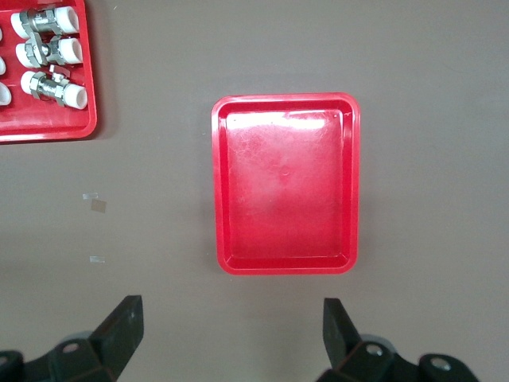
whats the distance gripper tips -> the red tray at (285, 150)
Round it. -> 44 cm
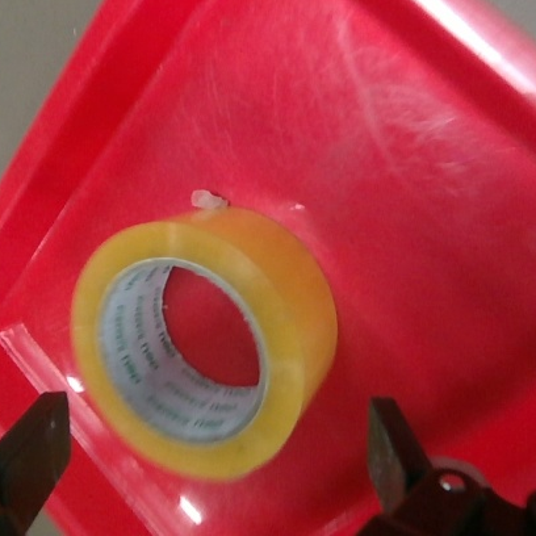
whats the distance gripper tips -> the red tray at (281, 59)
Round it. -> 14 cm
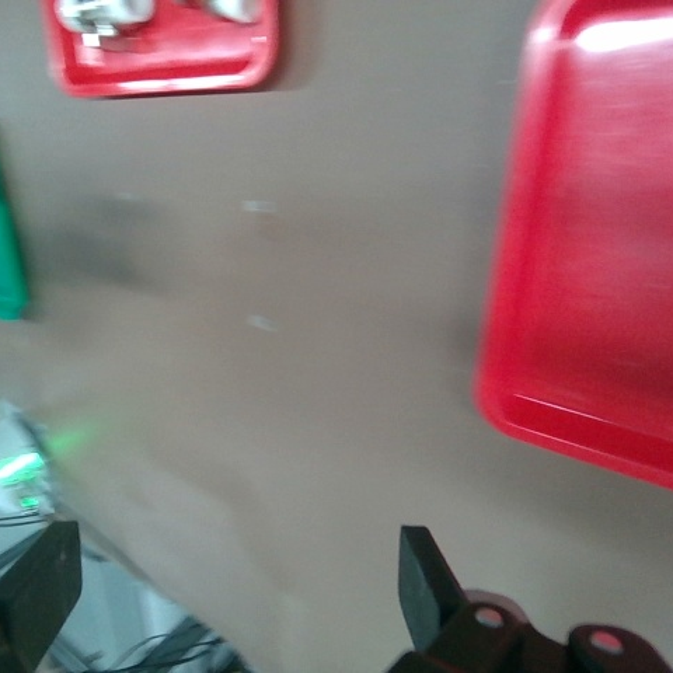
whats the distance gripper tips -> the red tray at (603, 368)
Round it. -> 36 cm
